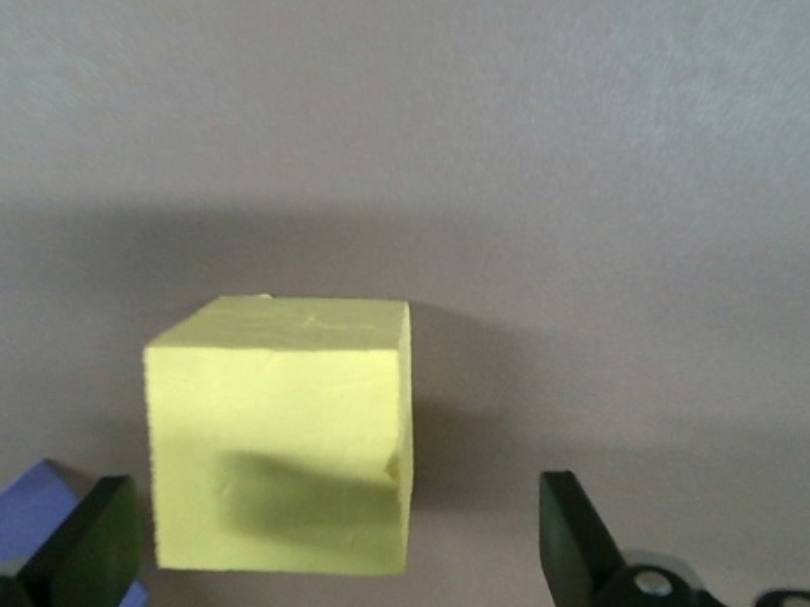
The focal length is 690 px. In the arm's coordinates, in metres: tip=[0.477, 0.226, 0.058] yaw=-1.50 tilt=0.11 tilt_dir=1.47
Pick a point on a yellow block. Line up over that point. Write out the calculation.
Yellow block: at (279, 433)
Where the gripper would land: (340, 480)
Offset right in the image ~ -0.014 m
Offset up in the image ~ 0.011 m
Image right, in the arm's axes = (cos(yaw), sin(yaw)) = (cos(-1.50), sin(-1.50)) = (0.071, -0.997)
Image up, in the arm's axes = (-sin(yaw), cos(yaw)) = (0.997, 0.071)
Move = offset right * image right + offset up * image up = -0.014 * (0.071, -0.997) + 0.011 * (0.997, 0.071) = (0.010, 0.015) m
Goal = tip + move = (0.477, 0.226) + (0.010, 0.015) = (0.487, 0.241) m
Distance to move = sqrt(0.010**2 + 0.015**2) = 0.018 m
Lined up already (within 0.02 m)? 0.018 < 0.02, so yes
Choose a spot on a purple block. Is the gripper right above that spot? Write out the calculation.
Purple block: at (13, 532)
Where the gripper would land: (340, 480)
Offset right in the image ~ -0.109 m
Offset up in the image ~ -0.035 m
Image right, in the arm's axes = (cos(yaw), sin(yaw)) = (cos(-1.50), sin(-1.50)) = (0.071, -0.997)
Image up, in the arm's axes = (-sin(yaw), cos(yaw)) = (0.997, 0.071)
Move = offset right * image right + offset up * image up = -0.109 * (0.071, -0.997) + (-0.035) * (0.997, 0.071) = (-0.043, 0.106) m
Goal = tip + move = (0.477, 0.226) + (-0.043, 0.106) = (0.434, 0.332) m
Distance to move = sqrt((-0.043)**2 + 0.106**2) = 0.114 m
Lined up (within 0.02 m)? 0.114 >= 0.02, so no
